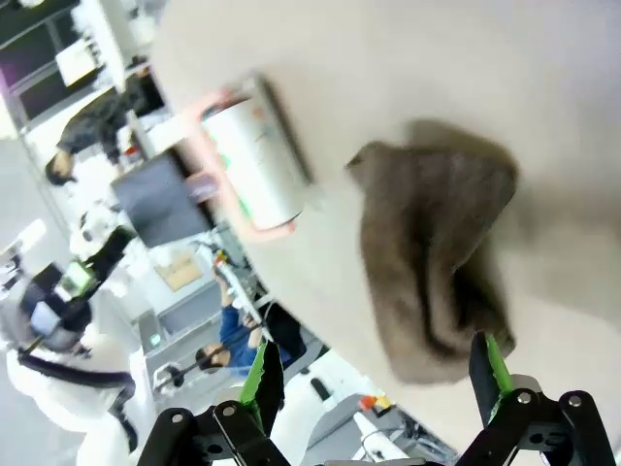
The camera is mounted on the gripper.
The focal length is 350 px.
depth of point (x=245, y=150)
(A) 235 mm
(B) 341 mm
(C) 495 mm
A

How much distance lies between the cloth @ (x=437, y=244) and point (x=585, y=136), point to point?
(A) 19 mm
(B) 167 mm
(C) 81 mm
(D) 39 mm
C

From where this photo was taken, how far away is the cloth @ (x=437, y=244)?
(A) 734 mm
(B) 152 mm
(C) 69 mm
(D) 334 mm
B

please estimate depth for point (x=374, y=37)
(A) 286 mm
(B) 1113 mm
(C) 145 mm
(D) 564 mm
C

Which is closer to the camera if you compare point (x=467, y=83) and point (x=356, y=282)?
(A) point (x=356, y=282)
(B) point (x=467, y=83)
B

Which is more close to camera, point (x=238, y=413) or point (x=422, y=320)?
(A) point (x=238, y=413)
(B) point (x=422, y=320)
A

